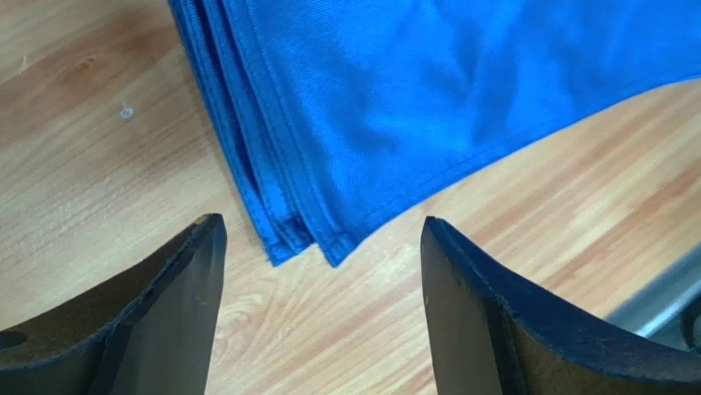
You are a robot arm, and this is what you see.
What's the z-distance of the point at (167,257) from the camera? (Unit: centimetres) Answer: I'd estimate 11.1 cm.
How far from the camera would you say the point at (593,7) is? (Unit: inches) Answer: It's 8.2 in away.
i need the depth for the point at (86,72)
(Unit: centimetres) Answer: About 13.6 cm from the camera.
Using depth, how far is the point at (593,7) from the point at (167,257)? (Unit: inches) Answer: I get 6.8 in.
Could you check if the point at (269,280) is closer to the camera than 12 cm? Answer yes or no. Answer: no
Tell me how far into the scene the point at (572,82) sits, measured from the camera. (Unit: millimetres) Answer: It's roughly 221 mm from the lens.
